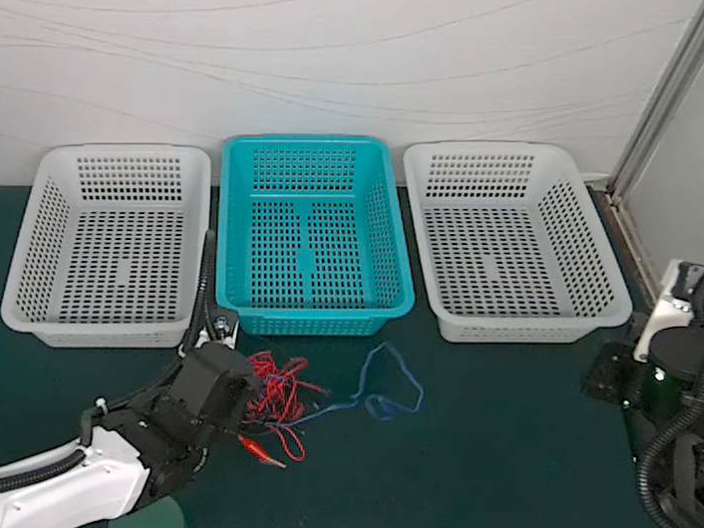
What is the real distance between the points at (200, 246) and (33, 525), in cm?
60.0
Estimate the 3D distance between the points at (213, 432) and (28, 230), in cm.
50.6
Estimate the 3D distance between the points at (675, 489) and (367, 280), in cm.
62.8
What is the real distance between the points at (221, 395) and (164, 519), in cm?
18.4
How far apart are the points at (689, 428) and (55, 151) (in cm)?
91.9
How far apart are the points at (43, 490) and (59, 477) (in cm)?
2.1
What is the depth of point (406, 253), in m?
1.022
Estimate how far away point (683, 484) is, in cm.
51.1
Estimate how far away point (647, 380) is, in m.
0.536
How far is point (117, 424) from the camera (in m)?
0.643
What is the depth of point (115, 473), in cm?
58.5
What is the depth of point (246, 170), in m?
1.195
